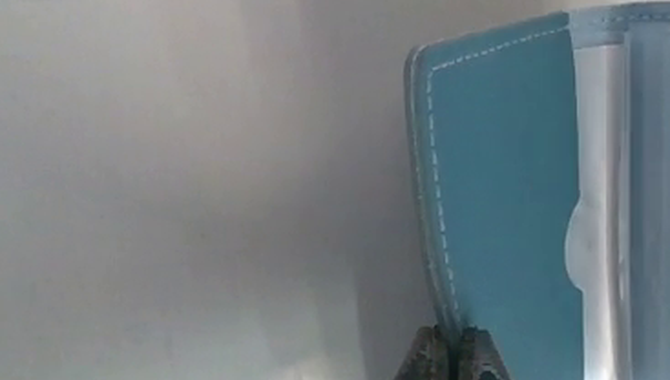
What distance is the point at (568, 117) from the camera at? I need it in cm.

16.6

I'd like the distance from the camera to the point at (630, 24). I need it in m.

0.168

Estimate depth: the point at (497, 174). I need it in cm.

15.0

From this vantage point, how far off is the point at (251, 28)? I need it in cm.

15.0

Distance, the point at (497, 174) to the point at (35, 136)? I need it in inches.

3.1

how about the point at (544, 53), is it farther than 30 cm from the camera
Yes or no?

no

